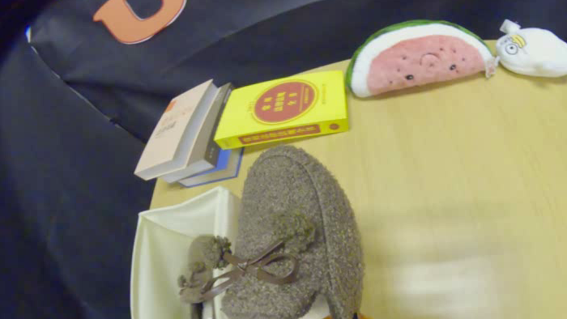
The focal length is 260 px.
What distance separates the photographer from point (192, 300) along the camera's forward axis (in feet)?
1.021

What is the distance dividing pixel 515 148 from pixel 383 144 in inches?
9.06

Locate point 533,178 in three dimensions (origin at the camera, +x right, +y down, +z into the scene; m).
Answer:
(0.359, 0.014, 0.251)

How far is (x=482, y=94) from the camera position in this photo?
388 millimetres

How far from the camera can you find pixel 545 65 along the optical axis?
0.278 meters

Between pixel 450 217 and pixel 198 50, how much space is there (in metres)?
0.839

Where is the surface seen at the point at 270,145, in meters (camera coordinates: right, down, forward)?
(-0.027, -0.034, 0.549)

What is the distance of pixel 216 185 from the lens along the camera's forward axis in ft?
1.811

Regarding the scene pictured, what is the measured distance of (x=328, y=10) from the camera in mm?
609

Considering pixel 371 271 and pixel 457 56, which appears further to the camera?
pixel 457 56

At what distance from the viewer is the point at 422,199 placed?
0.325m

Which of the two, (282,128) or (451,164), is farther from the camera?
(282,128)

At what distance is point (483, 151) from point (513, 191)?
3.62 inches

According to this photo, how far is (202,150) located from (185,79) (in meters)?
0.449

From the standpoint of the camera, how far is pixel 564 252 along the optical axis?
0.162 meters

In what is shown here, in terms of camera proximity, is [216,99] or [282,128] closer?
[282,128]

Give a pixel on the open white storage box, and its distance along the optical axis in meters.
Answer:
[169, 270], 0.360 meters

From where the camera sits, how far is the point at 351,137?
46.4 cm

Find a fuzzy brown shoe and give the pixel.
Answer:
[300, 229]
